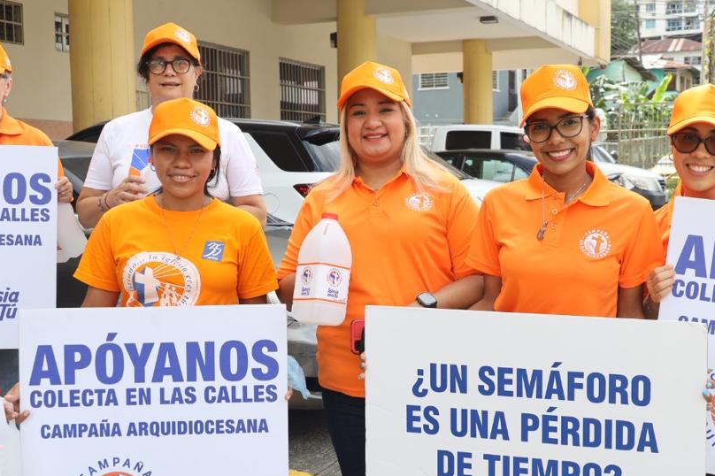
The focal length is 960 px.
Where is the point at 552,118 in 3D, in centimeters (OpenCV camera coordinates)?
(56, -35, 273)

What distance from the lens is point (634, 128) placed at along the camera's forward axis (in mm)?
35740

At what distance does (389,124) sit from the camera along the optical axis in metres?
2.99

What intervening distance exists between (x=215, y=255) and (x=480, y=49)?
21443 millimetres

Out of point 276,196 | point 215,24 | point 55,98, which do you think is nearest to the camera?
point 276,196

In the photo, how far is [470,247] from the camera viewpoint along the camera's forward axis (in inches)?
115

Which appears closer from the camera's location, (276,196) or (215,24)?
(276,196)

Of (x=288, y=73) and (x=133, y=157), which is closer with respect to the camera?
(x=133, y=157)

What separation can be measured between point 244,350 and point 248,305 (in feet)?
0.46

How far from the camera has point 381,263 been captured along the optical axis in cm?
295

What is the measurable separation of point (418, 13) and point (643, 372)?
1624 centimetres

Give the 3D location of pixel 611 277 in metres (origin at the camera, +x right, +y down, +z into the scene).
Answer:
(0.72, 0.11, 2.68)

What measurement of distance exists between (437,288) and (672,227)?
0.74 metres

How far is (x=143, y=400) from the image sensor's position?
2.79m

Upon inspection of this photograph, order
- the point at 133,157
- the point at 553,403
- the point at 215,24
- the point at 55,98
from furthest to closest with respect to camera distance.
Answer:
the point at 215,24 → the point at 55,98 → the point at 133,157 → the point at 553,403

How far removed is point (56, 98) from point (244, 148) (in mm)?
10712

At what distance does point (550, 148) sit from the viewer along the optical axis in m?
2.77

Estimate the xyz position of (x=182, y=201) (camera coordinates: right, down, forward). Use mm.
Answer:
(-535, -113, 2987)

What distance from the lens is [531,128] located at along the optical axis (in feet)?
9.18

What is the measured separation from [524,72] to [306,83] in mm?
17146

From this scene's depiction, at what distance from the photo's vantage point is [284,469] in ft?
9.13

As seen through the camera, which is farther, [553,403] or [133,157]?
[133,157]

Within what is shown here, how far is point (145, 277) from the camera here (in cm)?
291
